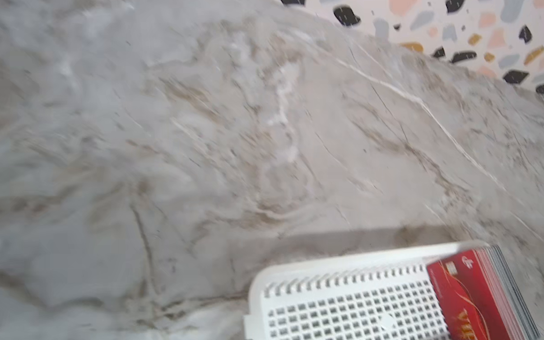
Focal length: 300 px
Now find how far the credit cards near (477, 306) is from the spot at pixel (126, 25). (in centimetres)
43.5
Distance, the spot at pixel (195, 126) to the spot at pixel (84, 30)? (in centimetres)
13.6
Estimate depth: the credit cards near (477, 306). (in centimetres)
25.9
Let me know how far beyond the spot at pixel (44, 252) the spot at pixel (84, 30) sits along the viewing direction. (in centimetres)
9.6
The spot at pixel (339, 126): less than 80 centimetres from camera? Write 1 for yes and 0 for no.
1
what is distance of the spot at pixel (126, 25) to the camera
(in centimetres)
34.2
